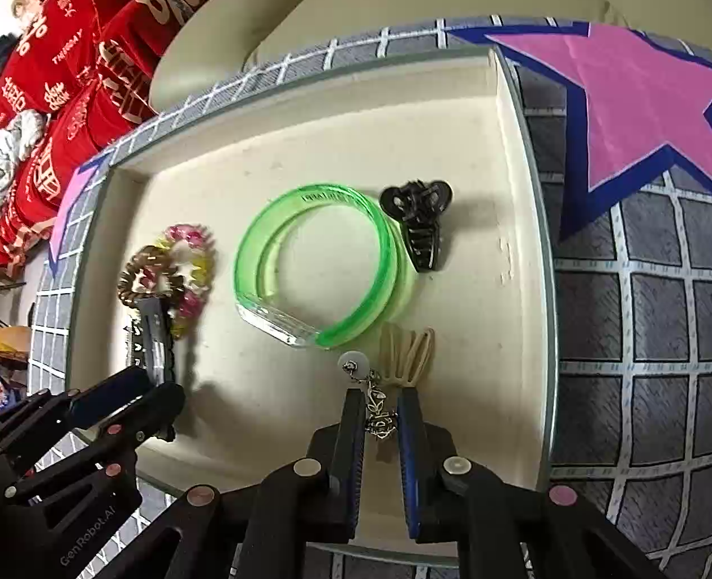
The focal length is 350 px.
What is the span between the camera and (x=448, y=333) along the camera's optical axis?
135 mm

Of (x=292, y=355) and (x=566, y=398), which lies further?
(x=292, y=355)

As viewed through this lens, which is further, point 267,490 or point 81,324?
point 81,324

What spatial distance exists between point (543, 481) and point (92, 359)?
0.946 ft

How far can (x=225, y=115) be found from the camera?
0.185m

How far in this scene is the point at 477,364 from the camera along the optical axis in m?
0.128

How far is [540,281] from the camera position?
102 millimetres

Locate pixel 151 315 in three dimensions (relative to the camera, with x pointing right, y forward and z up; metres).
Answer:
(-0.117, 0.173, -0.013)

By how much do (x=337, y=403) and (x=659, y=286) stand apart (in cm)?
15.3

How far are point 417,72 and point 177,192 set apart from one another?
17.8 centimetres

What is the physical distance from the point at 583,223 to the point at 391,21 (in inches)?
15.01

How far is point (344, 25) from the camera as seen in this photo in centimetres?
37.2

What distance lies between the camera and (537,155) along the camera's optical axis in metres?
0.141

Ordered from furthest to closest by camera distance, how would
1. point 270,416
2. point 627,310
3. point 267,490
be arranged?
point 270,416
point 627,310
point 267,490

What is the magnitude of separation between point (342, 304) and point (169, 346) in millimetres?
106

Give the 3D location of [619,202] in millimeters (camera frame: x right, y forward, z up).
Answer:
(120, 123, 43)

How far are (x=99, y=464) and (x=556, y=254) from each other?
0.211 metres

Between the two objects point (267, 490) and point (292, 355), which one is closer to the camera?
point (267, 490)

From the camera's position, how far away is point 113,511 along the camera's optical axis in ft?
0.268

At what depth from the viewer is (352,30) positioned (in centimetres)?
36.1

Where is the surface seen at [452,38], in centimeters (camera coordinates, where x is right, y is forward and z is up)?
(5.9, 17.9, 16.6)

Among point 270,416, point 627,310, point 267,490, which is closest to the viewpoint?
point 267,490

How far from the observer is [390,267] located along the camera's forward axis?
0.139 metres
